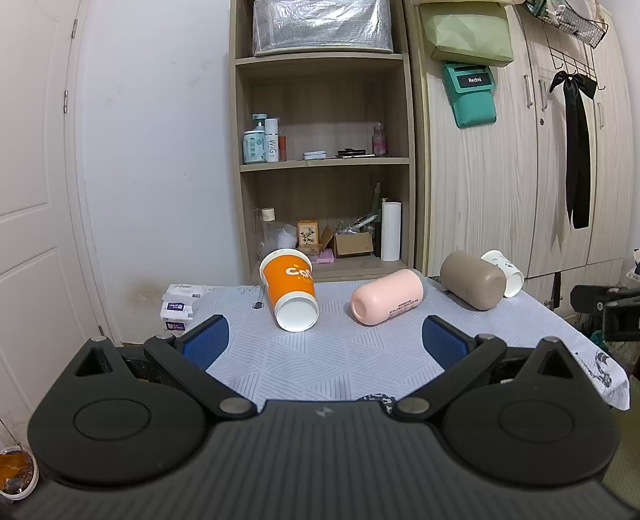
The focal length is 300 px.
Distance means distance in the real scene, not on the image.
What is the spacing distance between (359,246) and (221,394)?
90.8cm

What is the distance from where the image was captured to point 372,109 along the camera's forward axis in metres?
0.97

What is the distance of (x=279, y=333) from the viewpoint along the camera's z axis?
41.6 cm

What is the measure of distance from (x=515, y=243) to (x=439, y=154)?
38.0 centimetres

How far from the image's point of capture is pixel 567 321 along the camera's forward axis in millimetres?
896

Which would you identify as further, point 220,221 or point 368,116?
point 220,221

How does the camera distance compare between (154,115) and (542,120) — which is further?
(154,115)

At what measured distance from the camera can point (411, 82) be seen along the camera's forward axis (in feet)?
2.28

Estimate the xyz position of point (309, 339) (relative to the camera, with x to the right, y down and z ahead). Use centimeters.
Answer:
(-1.4, 10.8, 40.0)

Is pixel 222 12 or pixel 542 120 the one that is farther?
pixel 222 12

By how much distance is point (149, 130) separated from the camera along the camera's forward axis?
3.325ft

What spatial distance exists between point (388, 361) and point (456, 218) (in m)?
0.56

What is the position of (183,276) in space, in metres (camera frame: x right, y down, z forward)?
(-0.589, 0.076, 1.219)

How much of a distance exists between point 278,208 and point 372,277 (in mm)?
449

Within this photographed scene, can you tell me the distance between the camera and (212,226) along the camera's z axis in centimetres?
115.6

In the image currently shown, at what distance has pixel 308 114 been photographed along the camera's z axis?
972mm

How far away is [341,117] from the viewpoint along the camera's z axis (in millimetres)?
979
